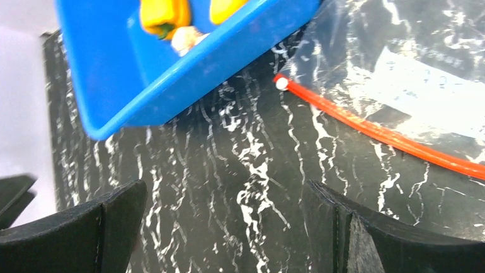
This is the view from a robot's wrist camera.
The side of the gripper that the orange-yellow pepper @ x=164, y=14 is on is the left.
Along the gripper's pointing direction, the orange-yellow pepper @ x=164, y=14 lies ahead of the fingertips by 35 cm.
